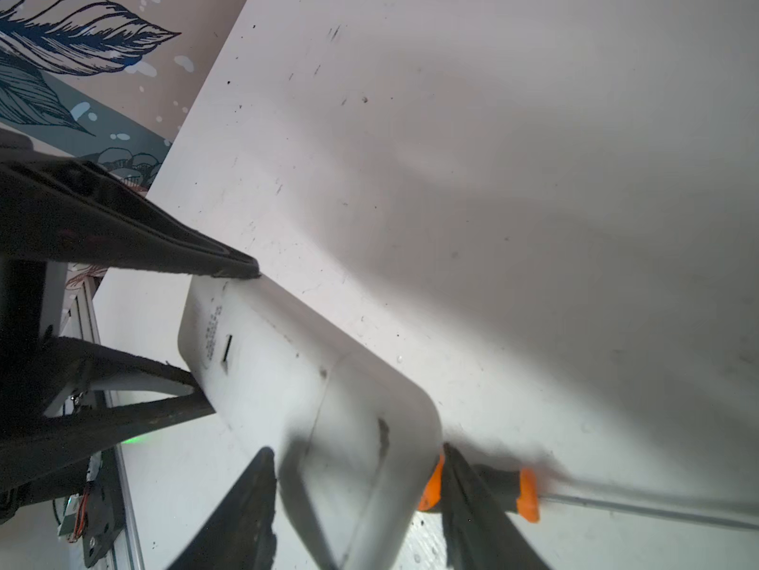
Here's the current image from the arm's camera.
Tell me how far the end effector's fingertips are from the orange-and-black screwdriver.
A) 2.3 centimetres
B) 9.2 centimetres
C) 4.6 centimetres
B

